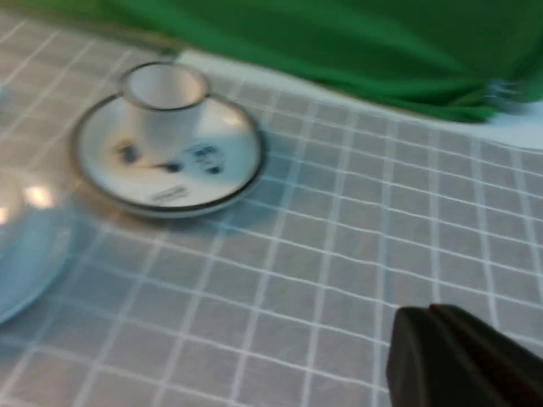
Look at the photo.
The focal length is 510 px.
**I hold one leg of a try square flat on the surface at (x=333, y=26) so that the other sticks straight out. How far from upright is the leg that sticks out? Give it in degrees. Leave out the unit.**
86

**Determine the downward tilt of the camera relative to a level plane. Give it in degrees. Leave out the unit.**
45

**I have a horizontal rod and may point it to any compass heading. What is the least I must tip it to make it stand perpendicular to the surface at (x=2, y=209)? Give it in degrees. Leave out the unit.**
65

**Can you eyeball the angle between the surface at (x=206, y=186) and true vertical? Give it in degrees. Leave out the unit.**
86

